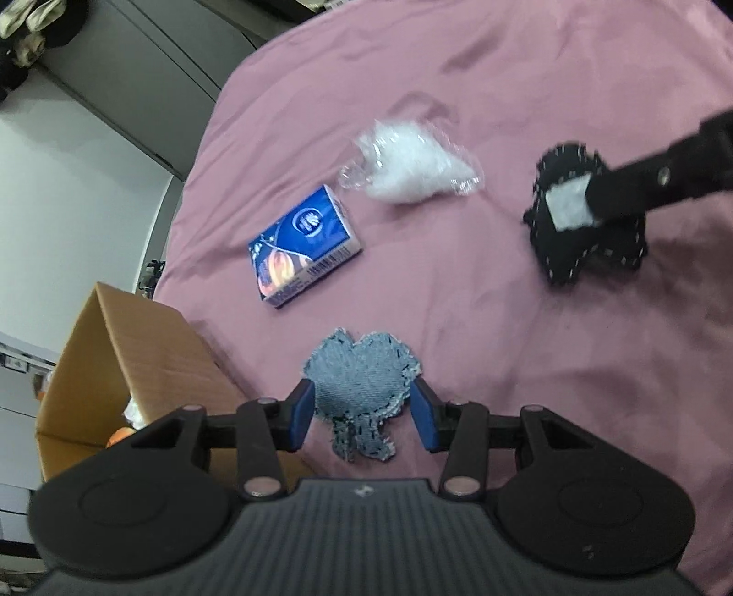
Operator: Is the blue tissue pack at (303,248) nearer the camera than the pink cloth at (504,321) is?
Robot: no
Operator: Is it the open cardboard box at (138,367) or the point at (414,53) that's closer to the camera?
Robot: the open cardboard box at (138,367)
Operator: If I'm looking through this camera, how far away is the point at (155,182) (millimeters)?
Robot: around 1248 mm
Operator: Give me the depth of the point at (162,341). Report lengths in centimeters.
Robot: around 17.4 cm
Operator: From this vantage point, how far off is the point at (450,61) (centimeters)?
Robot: around 21.8 cm
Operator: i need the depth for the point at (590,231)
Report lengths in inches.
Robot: around 4.6 in
